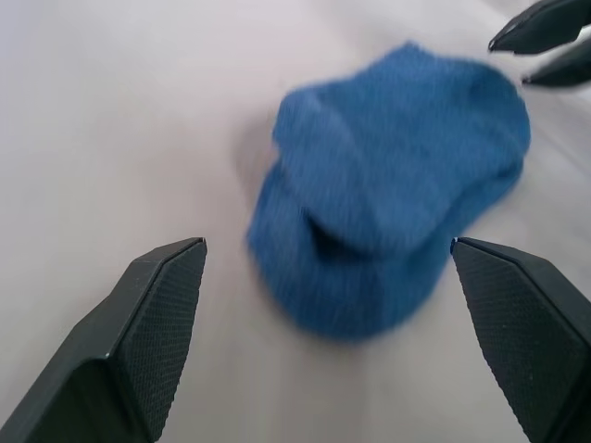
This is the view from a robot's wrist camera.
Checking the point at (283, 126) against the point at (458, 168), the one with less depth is the point at (283, 126).
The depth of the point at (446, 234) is 5.6 inches.
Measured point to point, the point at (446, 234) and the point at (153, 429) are 4.7 inches apart.
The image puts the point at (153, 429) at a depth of 2.5 inches.
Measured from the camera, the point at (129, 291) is 2.7 inches away.
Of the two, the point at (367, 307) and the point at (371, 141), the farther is the point at (371, 141).
